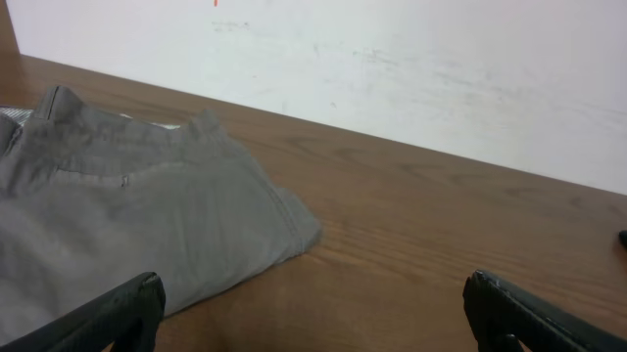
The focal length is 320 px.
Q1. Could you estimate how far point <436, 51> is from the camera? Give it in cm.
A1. Looks like 53.8 cm.

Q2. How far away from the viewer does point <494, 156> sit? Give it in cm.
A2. Somewhere near 63.5 cm.

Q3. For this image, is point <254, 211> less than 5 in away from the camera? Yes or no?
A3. No.

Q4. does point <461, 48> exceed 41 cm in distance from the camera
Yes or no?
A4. Yes.

